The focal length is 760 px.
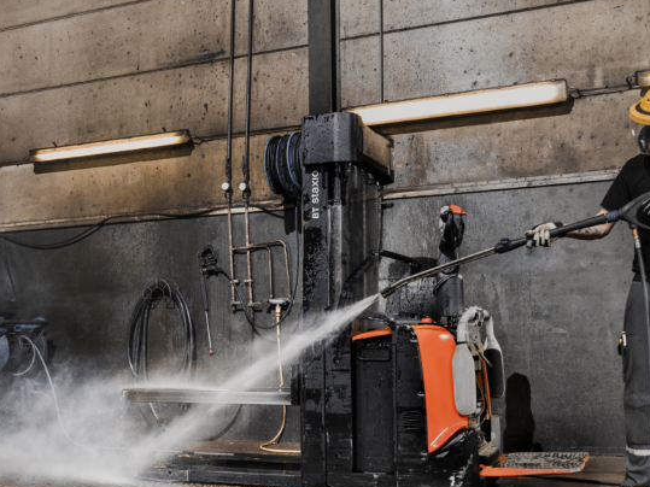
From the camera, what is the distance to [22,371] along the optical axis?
21.8 feet

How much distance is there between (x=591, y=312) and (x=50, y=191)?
515cm

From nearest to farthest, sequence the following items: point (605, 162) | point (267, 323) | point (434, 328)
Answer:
point (434, 328), point (605, 162), point (267, 323)

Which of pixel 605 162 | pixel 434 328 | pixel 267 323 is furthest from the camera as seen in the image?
pixel 267 323

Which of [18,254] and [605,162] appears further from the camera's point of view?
[18,254]

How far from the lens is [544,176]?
566 cm

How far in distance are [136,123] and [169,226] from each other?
41.8 inches

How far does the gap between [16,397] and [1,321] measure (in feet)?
2.17

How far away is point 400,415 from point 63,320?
14.2ft

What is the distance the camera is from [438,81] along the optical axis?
20.0 feet

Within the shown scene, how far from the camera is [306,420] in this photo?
436 cm

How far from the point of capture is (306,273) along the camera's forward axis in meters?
4.46

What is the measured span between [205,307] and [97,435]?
1452mm

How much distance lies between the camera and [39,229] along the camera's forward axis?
7.49m

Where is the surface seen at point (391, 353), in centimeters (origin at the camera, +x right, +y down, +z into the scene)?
(36, 60, 415)

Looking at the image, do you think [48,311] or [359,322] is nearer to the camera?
[359,322]

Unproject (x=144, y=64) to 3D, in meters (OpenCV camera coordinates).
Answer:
(-1.70, -1.68, 7.19)

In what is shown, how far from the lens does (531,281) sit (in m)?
5.62

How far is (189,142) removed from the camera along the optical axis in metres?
6.91

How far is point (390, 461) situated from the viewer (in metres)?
4.14

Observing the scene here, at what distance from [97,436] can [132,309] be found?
3.76ft

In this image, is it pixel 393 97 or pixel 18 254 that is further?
pixel 18 254

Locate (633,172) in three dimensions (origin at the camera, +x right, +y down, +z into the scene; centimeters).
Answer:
(153, -35, 372)
